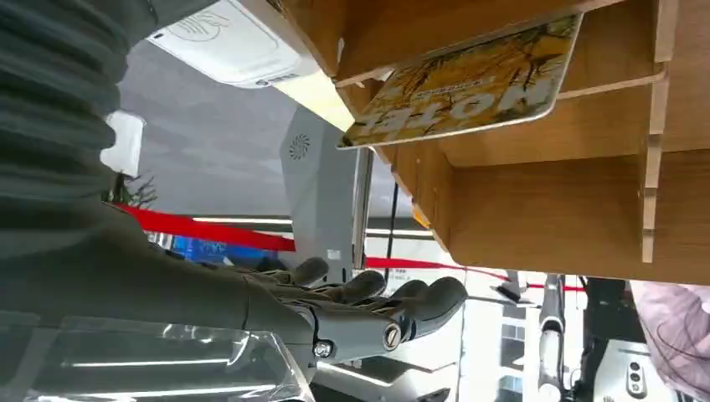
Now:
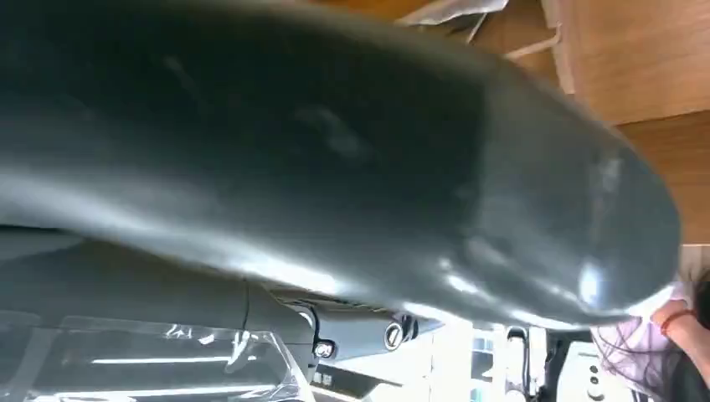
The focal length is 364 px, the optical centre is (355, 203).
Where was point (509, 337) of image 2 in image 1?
[544, 330]
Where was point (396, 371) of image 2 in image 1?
[425, 356]
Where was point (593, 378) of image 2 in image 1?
[633, 375]
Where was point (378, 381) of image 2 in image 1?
[407, 366]
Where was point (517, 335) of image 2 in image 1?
[552, 328]
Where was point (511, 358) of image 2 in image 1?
[545, 351]
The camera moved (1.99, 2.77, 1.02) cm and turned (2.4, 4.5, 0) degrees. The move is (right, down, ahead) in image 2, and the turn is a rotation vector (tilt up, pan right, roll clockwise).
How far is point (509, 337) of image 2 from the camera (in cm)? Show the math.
Same point in image 1: (544, 330)
Lens distortion: small
Without the rotation = (544, 330) rotated by (-2.4, -4.5, 0) degrees = (512, 342)
Parallax in y = 342 − 337 = 5 px, too small to triangulate
Estimated depth ≈ 158.4 cm
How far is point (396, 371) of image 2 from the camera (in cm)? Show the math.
Same point in image 1: (425, 356)
Lens distortion: small
Without the rotation = (425, 356) rotated by (-2.4, -4.5, 0) degrees = (397, 372)
Parallax in x = 397 − 396 = 1 px, too small to triangulate
Estimated depth ≈ 491.6 cm
